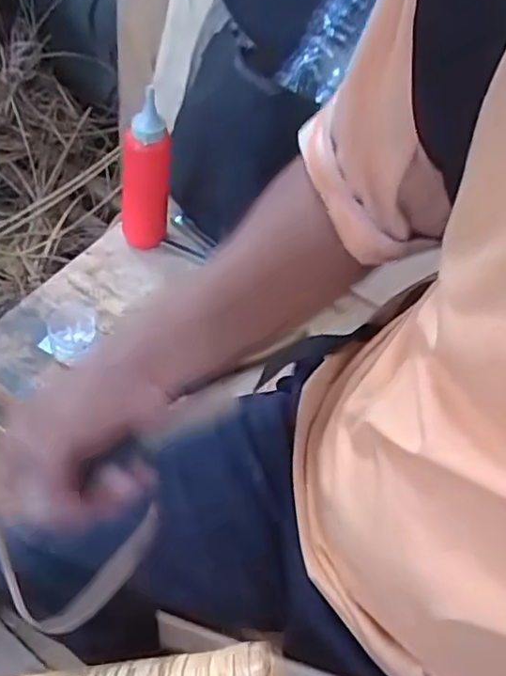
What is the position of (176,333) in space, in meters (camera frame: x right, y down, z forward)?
(-0.053, 0.002, 0.375)

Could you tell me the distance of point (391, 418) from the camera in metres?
0.321

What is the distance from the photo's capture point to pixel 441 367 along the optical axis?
297 mm

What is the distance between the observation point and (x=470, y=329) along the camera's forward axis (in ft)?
0.922

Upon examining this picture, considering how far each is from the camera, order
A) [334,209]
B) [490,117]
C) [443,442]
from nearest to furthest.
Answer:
[490,117], [443,442], [334,209]

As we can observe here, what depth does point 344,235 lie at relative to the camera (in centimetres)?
38.7

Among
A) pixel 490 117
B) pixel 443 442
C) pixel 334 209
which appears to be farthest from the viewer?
pixel 334 209

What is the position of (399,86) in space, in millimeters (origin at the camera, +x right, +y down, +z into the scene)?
(60, -106, 314)

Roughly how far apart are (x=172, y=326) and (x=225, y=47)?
46.3cm

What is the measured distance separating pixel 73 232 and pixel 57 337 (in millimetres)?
607

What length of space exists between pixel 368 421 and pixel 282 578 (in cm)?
16.9

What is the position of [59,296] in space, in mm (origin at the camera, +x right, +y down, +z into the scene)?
(-236, -42, 671)

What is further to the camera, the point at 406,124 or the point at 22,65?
the point at 22,65

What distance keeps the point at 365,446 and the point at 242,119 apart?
43.5 centimetres

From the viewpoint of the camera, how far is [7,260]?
1.139 meters

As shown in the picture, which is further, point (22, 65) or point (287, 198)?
point (22, 65)

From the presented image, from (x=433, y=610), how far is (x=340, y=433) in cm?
12.2

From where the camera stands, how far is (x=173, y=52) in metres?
0.819

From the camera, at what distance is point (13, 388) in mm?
581

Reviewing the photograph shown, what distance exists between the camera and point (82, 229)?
3.775 ft

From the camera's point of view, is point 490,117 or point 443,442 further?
point 443,442

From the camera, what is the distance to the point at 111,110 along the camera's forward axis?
4.517 ft

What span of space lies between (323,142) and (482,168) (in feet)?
0.412
